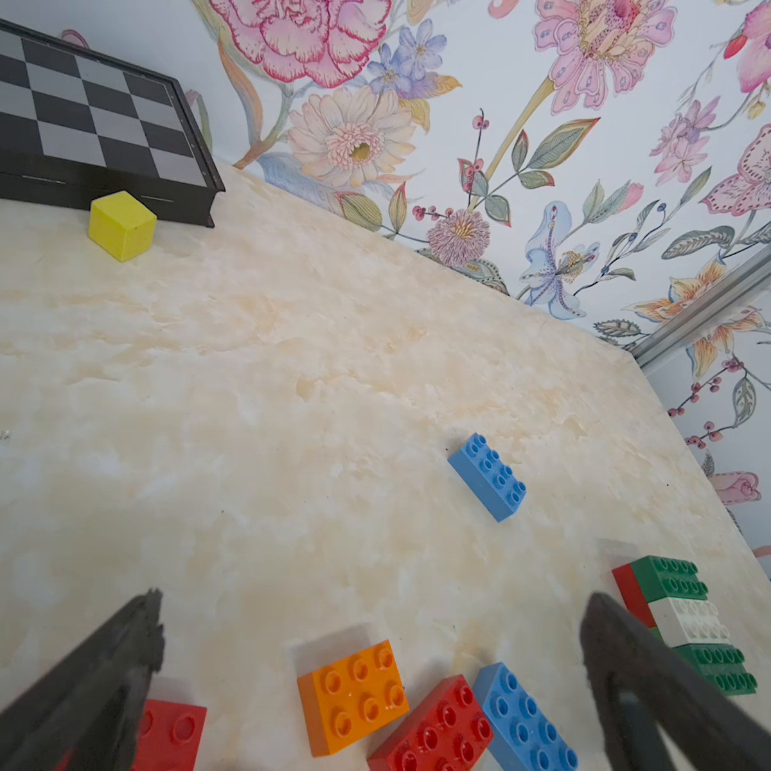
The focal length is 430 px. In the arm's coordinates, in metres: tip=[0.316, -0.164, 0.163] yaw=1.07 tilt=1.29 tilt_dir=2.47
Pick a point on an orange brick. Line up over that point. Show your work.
Orange brick: at (355, 700)
Where the gripper would land: (209, 716)
Error right in the picture ≈ 0.067 m
Error up in the picture ≈ 0.011 m
Picture right, in the arm's axes = (cos(yaw), sin(yaw)) = (cos(1.07), sin(1.07)) = (0.480, 0.877)
Picture up, in the arm's axes = (-sin(yaw), cos(yaw)) = (-0.877, 0.480)
Move = error right × picture right + error up × picture up = 0.067 × (0.480, 0.877) + 0.011 × (-0.877, 0.480) = (0.023, 0.064) m
Goal = tip + move = (0.316, -0.164) + (0.023, 0.064) = (0.339, -0.100) m
Distance to move = √(0.023² + 0.064²) = 0.068 m
Already lined up (within 0.02 m)? 0.068 ≥ 0.02, so no
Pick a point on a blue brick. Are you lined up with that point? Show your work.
Blue brick: at (475, 461)
Where the gripper would land: (209, 716)
Error right in the picture ≈ 0.171 m
Error up in the picture ≈ 0.170 m
Picture right, in the arm's axes = (cos(yaw), sin(yaw)) = (cos(1.07), sin(1.07)) = (0.480, 0.877)
Picture up, in the arm's axes = (-sin(yaw), cos(yaw)) = (-0.877, 0.480)
Move = error right × picture right + error up × picture up = 0.171 × (0.480, 0.877) + 0.170 × (-0.877, 0.480) = (-0.067, 0.232) m
Goal = tip + move = (0.316, -0.164) + (-0.067, 0.232) = (0.249, 0.068) m
Distance to move = √((-0.067)² + 0.232²) = 0.241 m
Lined up (within 0.02 m)? 0.241 ≥ 0.02, so no
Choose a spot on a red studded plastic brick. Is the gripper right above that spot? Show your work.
Red studded plastic brick: at (441, 740)
Where the gripper would land: (209, 716)
Error right in the picture ≈ 0.117 m
Error up in the picture ≈ -0.002 m
Picture right, in the arm's axes = (cos(yaw), sin(yaw)) = (cos(1.07), sin(1.07)) = (0.480, 0.877)
Picture up, in the arm's axes = (-sin(yaw), cos(yaw)) = (-0.877, 0.480)
Move = error right × picture right + error up × picture up = 0.117 × (0.480, 0.877) + (-0.002) × (-0.877, 0.480) = (0.058, 0.102) m
Goal = tip + move = (0.316, -0.164) + (0.058, 0.102) = (0.374, -0.062) m
Distance to move = √(0.058² + 0.102²) = 0.117 m
Lined up (within 0.02 m)? 0.117 ≥ 0.02, so no
